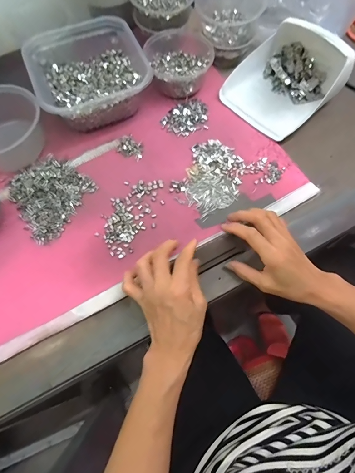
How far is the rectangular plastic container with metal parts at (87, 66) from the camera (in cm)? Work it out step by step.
Edge pixels: (35, 94), (145, 56)
Real size ≈ 19.3 cm
Apparent size = sqrt((145 - 35)^2 + (94 - 56)^2) = 116 px
Focal length ≈ 290 px
Distance from the camera = focal length * real size / apparent size = 290 * 19.3 / 116 = 48.2 cm
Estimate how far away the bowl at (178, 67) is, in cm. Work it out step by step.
Edge pixels: (143, 51), (214, 51)
Real size ≈ 12.4 cm
Apparent size = 214 - 143 = 71 px
Distance from the camera = focal length * real size / apparent size = 290 * 12.4 / 71 = 50.6 cm
